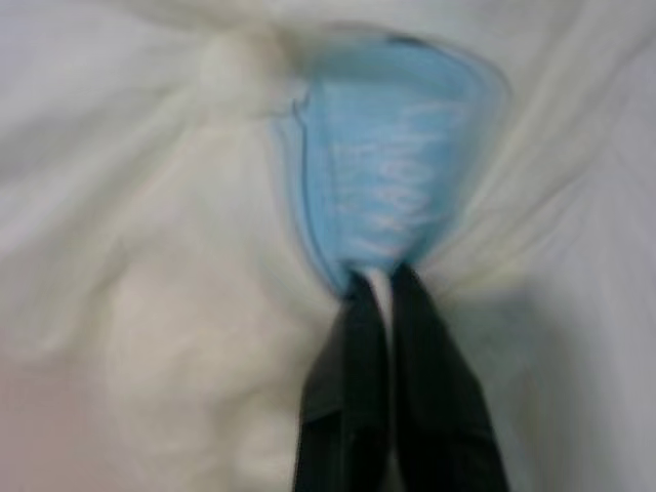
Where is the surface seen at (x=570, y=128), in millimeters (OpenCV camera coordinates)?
(58, -28, 101)

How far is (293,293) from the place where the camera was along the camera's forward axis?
98 millimetres

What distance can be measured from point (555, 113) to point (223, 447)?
0.12m

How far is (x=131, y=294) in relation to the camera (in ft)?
0.36

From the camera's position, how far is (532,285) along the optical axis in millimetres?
105

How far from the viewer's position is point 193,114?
100 millimetres

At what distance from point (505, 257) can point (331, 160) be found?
4.9cm

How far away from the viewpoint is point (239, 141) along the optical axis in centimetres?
9.9

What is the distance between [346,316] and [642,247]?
0.271ft

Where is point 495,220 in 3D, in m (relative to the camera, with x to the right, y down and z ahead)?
(0.038, -0.006, 0.097)

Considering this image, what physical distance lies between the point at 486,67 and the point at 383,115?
0.03 meters

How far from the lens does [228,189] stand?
0.10 meters

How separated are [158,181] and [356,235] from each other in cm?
5.2

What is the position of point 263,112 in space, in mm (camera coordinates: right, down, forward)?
(-16, -31, 96)

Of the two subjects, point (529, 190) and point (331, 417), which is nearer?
point (331, 417)

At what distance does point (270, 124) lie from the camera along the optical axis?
0.316ft

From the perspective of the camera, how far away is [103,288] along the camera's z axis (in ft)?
0.36

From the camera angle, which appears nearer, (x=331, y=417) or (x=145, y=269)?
(x=331, y=417)

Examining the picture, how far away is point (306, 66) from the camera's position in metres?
0.09

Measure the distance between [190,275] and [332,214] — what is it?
0.130 feet

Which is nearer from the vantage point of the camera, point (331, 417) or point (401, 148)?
point (331, 417)
